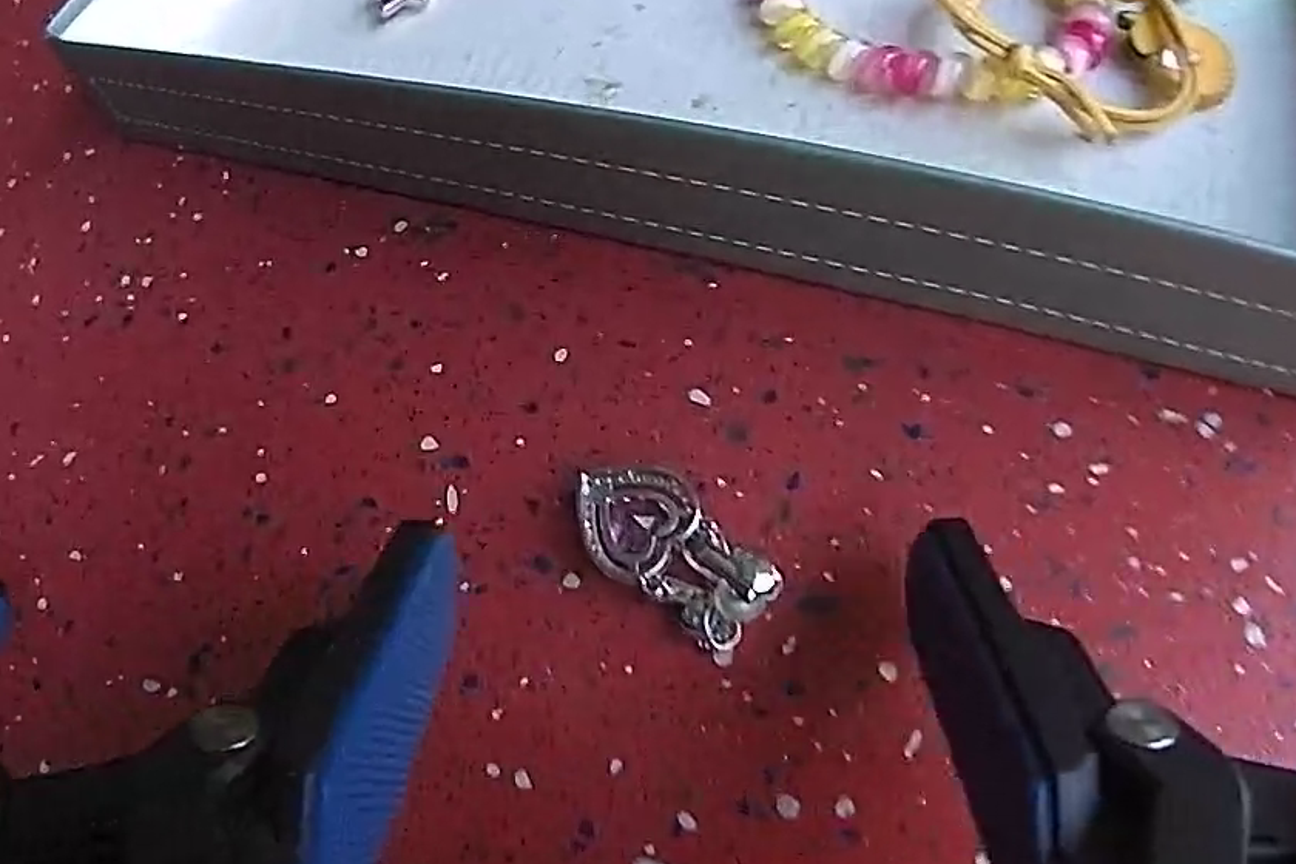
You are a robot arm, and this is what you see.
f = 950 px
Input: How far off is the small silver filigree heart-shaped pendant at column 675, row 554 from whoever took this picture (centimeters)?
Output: 13.3 cm
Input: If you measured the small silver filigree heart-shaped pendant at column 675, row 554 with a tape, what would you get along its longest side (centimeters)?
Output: 3.4 cm
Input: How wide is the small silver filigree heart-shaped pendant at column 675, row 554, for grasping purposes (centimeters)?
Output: 1.6 cm
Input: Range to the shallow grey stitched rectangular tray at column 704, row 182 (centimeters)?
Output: 14.4 cm
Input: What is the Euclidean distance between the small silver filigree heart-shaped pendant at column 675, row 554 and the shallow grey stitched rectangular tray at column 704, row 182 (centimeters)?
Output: 5.6 cm
